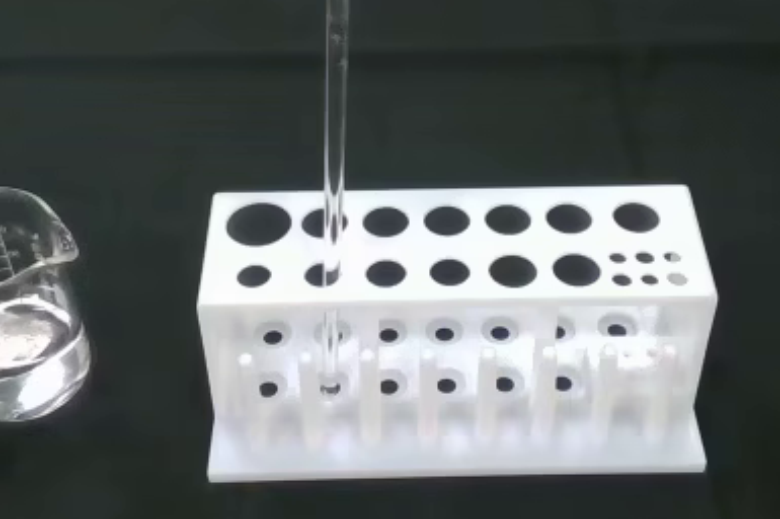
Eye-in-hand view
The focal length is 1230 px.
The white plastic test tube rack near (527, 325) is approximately 5 inches in width.
